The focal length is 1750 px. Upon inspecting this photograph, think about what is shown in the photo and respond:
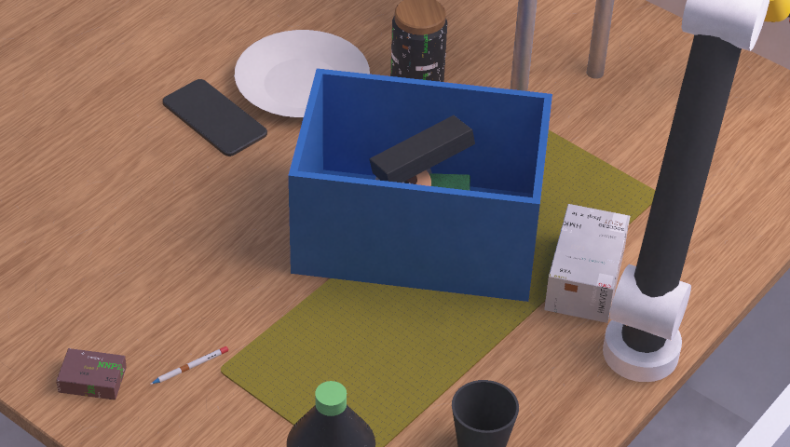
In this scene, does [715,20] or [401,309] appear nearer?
[715,20]

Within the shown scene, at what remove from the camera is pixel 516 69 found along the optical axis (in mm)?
2357

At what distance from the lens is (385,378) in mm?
2077

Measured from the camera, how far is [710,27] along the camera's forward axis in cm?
184.9

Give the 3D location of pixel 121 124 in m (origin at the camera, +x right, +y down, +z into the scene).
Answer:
(-0.374, -0.136, 2.387)

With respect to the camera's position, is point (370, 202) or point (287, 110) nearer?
point (370, 202)

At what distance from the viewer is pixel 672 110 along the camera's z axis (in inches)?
95.93

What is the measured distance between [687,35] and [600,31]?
0.20 metres

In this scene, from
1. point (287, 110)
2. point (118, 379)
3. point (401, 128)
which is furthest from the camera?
point (287, 110)

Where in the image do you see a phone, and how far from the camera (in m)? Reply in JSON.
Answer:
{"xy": [214, 117], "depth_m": 2.389}

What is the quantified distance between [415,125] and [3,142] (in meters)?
0.56

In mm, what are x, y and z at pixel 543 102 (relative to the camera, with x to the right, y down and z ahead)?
(186, -151, 2190)

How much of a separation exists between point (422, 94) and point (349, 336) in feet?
1.07

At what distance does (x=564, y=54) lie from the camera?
8.258 ft

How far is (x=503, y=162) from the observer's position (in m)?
2.27

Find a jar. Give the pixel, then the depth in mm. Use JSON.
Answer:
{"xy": [419, 40], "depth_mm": 2357}

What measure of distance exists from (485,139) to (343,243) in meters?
0.25

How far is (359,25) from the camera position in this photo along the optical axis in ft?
8.37

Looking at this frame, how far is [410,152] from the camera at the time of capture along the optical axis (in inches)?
84.74
